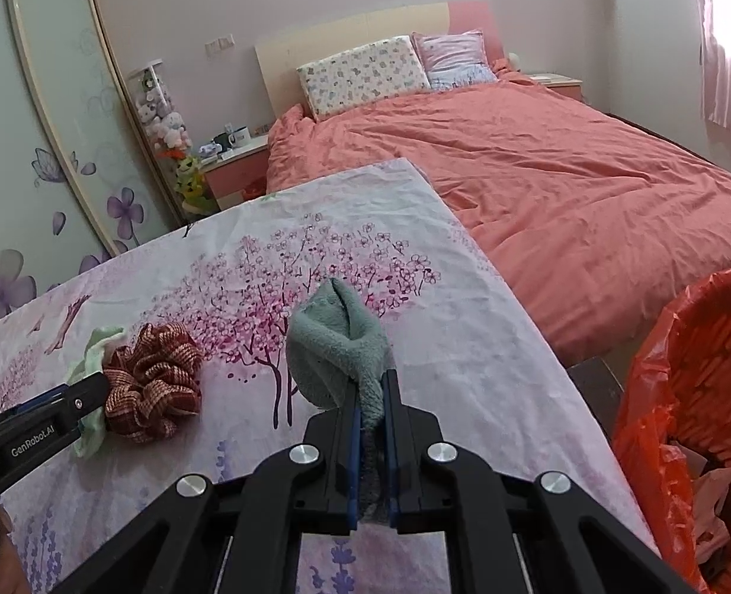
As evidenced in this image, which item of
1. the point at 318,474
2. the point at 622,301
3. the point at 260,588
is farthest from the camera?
the point at 622,301

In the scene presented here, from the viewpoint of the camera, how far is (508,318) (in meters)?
0.19

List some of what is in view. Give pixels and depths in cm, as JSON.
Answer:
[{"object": "grey-green cloth", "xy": [336, 347], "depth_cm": 11.7}, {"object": "bed", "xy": [552, 173], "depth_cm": 84.4}]

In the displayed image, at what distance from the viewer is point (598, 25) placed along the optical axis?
70.05 inches

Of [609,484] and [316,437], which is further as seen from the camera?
[609,484]

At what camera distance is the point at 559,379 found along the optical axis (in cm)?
15.3

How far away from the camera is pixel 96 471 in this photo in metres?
0.17

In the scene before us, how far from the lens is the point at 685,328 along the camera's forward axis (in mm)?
159

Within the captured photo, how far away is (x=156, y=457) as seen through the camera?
0.17m

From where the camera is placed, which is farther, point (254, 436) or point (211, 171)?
point (211, 171)

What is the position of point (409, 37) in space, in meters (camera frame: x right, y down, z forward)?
(0.239, -1.471, 1.682)

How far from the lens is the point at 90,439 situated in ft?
0.52

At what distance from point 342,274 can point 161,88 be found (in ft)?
7.02

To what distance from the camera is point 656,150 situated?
84.8cm

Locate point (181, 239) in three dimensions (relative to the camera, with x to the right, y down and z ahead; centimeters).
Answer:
(-21.6, -6.7, 38.8)

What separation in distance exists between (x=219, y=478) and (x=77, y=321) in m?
0.30

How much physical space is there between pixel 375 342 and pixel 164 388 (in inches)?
4.90

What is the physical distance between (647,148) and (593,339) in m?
0.88
